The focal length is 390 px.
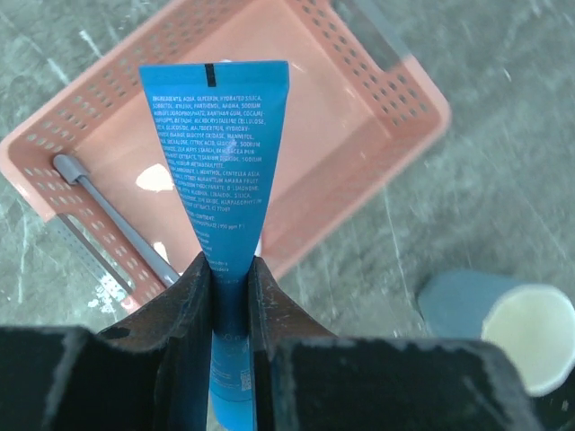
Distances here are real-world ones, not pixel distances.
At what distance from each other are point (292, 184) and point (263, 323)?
305mm

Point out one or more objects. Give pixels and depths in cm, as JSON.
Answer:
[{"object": "pink basket", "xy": [347, 126], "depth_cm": 39.2}]

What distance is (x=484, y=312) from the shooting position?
302mm

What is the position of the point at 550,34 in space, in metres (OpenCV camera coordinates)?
(0.276, -0.191, 0.435)

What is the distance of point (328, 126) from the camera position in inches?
15.27

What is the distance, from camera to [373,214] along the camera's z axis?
40.2cm

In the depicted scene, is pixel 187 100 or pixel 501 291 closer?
pixel 187 100

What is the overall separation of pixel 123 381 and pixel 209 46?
0.370m

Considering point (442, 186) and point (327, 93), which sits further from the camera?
point (442, 186)

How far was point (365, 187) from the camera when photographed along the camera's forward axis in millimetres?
324

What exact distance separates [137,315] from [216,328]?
0.048 meters

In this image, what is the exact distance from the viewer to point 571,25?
17.31 inches

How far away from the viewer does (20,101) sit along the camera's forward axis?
0.334 metres

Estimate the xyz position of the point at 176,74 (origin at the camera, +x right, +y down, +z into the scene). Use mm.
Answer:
(-31, -40, 107)

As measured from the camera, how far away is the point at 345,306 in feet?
1.308

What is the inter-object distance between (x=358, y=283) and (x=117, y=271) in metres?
0.232

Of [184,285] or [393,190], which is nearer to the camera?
[184,285]

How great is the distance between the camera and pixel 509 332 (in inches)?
12.54
